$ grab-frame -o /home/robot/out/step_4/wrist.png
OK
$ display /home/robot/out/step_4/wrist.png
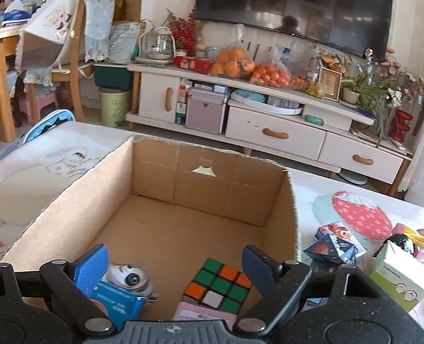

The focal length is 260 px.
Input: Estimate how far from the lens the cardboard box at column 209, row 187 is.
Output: From the lens, the cardboard box at column 209, row 187 is about 0.34 m away.
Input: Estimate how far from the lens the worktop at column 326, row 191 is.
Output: The worktop at column 326, row 191 has a depth from the camera of 0.46 m.
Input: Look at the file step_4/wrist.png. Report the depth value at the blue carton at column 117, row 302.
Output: From the lens, the blue carton at column 117, row 302 is about 0.20 m away.
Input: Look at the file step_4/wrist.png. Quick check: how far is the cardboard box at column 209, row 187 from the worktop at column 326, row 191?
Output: The Euclidean distance from the cardboard box at column 209, row 187 to the worktop at column 326, row 191 measures 0.25 m.
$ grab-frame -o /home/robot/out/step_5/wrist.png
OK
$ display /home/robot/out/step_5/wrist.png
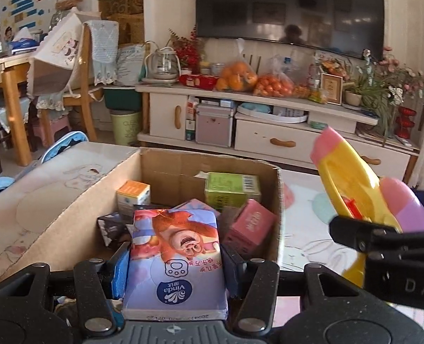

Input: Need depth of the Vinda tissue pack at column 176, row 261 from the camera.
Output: By my estimate, the Vinda tissue pack at column 176, row 261 is 0.12 m from the camera.
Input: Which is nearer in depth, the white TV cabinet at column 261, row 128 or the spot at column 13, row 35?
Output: For the white TV cabinet at column 261, row 128 versus the spot at column 13, row 35, closer to the camera is the white TV cabinet at column 261, row 128.
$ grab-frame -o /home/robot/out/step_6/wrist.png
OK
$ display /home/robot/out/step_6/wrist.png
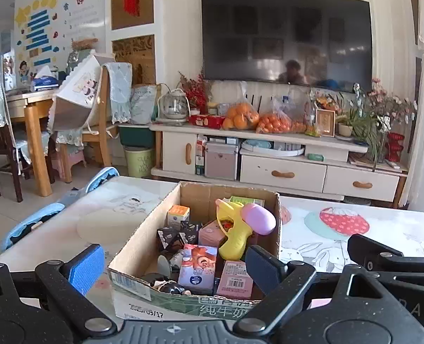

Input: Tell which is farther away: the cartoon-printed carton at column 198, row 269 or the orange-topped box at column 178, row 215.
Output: Of the two, the cartoon-printed carton at column 198, row 269 and the orange-topped box at column 178, row 215, the farther is the orange-topped box.
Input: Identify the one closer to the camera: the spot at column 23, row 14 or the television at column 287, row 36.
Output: In the comparison between the spot at column 23, row 14 and the television at column 287, row 36, the closer to the camera is the television at column 287, row 36.
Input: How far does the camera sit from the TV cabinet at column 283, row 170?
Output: From the lens, the TV cabinet at column 283, row 170 is about 1.55 m away.
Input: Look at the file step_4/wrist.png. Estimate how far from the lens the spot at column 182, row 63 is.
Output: Seen from the camera, the spot at column 182, row 63 lies at a depth of 1.34 m.
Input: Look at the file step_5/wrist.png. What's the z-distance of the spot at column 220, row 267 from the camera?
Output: The depth of the spot at column 220, row 267 is 0.12 m.
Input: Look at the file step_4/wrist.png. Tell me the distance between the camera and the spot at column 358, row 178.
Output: The distance between the camera and the spot at column 358, row 178 comes out to 1.35 m.
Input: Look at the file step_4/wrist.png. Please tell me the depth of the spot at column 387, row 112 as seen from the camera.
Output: The distance between the camera and the spot at column 387, row 112 comes out to 1.22 m.
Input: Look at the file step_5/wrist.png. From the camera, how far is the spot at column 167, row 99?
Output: The camera sees the spot at column 167, row 99 at a depth of 1.43 m.
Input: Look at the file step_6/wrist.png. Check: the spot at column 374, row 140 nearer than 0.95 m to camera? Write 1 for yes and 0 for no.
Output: 0
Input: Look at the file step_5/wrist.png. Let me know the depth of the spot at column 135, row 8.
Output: The range from the camera to the spot at column 135, row 8 is 1.44 m.
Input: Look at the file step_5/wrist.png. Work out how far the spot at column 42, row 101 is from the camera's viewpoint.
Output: The spot at column 42, row 101 lies at roughly 1.26 m from the camera.
